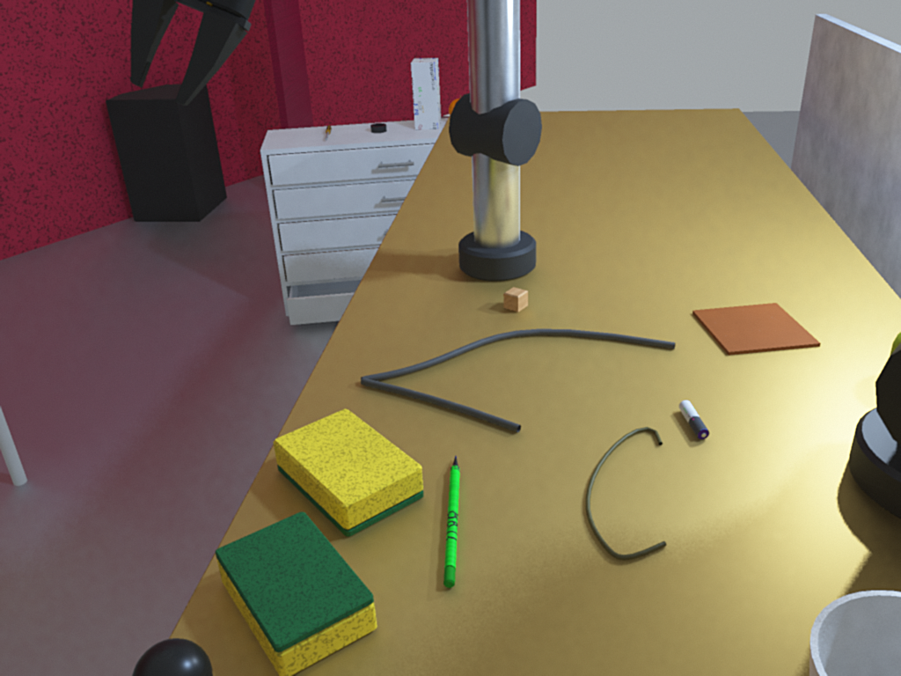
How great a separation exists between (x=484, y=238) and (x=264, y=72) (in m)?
3.18

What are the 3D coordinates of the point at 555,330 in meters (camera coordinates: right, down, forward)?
(0.107, -0.008, 0.820)

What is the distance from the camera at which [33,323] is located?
100.74 inches

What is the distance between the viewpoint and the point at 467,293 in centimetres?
92.3

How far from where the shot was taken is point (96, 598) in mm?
1504

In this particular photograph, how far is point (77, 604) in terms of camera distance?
1492 millimetres

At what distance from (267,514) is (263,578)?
0.10 m

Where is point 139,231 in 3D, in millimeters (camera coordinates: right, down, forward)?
(-1266, -432, 3274)

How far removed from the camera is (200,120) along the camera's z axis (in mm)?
3327

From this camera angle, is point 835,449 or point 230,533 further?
point 835,449

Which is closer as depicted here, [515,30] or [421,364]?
[421,364]

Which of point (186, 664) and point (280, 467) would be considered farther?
point (280, 467)

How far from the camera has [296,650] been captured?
1.516ft

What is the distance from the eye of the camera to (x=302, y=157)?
229.0 centimetres

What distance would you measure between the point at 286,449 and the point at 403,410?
12.9cm

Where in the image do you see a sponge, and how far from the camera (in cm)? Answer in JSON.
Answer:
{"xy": [296, 592], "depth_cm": 48.8}

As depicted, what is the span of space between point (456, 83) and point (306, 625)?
4737 millimetres

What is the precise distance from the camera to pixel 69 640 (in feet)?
4.65
